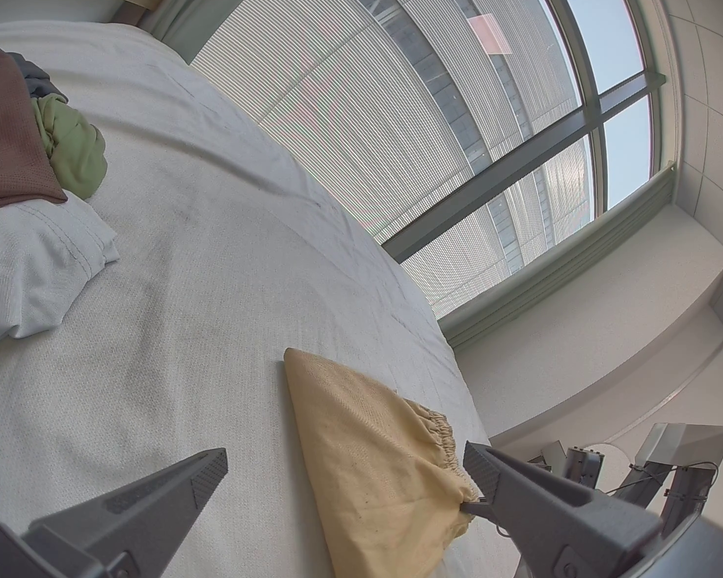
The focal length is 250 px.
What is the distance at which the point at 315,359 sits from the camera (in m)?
0.250

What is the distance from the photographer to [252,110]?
2.867ft

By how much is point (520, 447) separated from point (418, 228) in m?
2.150

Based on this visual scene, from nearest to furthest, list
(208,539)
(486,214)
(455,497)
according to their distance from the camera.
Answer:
(208,539)
(455,497)
(486,214)

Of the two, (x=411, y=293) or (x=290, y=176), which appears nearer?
(x=290, y=176)

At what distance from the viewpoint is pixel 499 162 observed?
130.0 cm

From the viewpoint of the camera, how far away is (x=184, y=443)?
124 millimetres

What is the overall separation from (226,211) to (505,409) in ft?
6.769

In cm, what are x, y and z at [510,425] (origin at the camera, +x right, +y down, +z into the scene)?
(112.0, 96.0, 155.7)

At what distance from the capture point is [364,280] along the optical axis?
678mm

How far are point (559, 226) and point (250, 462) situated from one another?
2160 millimetres

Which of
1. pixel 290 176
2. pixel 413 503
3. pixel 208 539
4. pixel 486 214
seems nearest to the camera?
pixel 208 539

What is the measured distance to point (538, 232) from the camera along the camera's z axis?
157.7cm

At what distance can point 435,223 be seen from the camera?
1398 mm

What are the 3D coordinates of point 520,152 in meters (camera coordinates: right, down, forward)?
(0.896, -0.785, 1.247)

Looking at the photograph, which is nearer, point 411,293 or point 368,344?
point 368,344

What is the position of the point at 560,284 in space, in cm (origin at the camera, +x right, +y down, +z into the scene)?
(158.8, -8.0, 176.3)

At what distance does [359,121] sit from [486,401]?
196.1 centimetres

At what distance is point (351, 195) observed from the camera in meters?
1.243

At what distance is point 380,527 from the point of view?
5.38 inches

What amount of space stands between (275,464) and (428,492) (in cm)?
14.5

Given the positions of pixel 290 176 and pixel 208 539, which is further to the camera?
pixel 290 176

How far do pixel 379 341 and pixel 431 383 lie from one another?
254 mm
